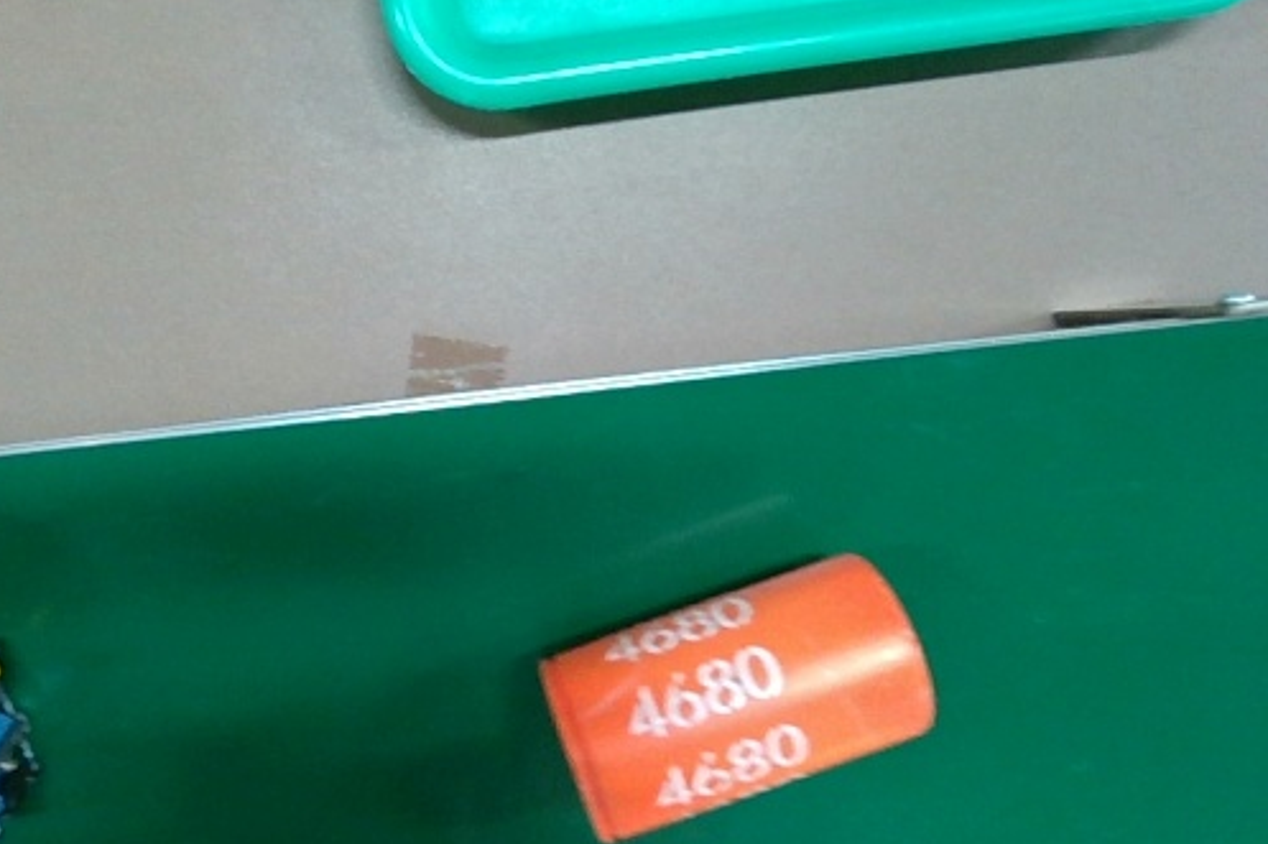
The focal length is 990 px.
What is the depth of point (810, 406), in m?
0.242
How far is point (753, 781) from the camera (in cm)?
21.5
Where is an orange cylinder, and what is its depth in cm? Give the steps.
Pixel: (741, 699)
Endpoints: (568, 754), (914, 632)
Span in pixels = sqrt((914 - 568)**2 + (754 - 632)**2) = 367 px
Actual span ~ 8.0 cm
Depth = focal length * actual span / span in pixels = 990 * 8.0 / 367 = 21.6 cm
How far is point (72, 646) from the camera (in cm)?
24.4
